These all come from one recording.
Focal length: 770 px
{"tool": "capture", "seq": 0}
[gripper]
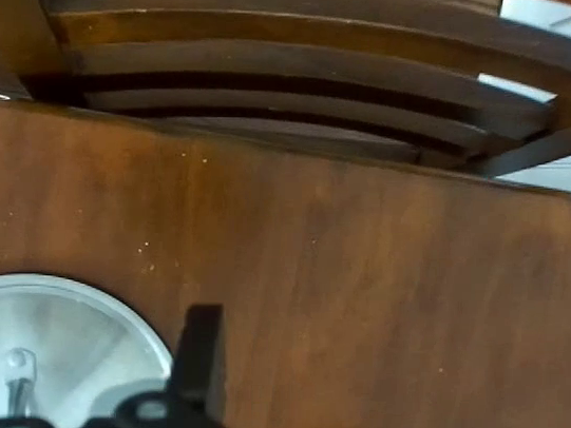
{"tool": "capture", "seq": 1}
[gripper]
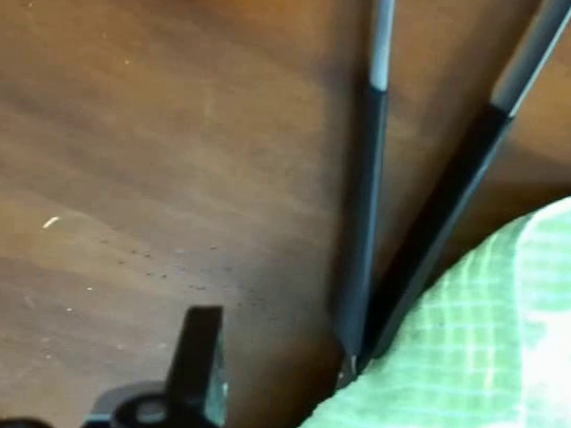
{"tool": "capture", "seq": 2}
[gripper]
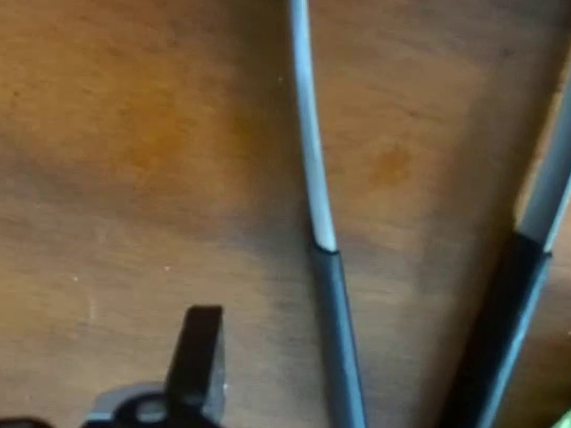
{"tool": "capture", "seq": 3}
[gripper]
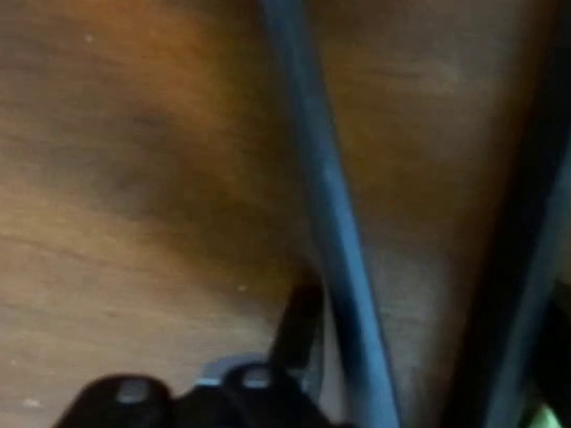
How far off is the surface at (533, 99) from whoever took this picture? Around 150 millimeters.
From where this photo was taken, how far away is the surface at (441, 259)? Around 161 millimeters.
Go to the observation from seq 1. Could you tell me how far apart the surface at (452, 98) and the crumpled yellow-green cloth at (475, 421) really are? Around 137 millimeters.
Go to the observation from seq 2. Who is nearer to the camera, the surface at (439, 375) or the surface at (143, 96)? The surface at (143, 96).
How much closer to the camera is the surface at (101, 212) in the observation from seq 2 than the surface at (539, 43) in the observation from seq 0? 267 millimeters.
